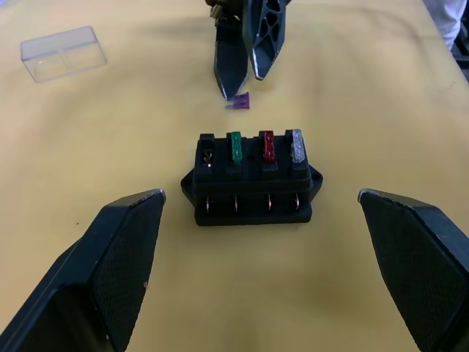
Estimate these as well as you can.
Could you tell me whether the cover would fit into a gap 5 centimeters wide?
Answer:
Yes.
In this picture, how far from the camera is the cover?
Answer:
25.1 centimeters.
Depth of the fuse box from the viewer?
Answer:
14.4 centimeters.
